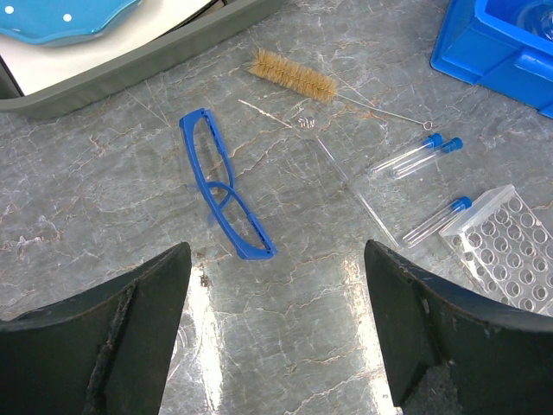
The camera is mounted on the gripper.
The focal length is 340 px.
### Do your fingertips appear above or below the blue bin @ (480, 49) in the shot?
below

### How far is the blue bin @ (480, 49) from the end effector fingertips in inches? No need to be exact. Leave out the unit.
12

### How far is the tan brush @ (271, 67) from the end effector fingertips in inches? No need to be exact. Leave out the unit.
10

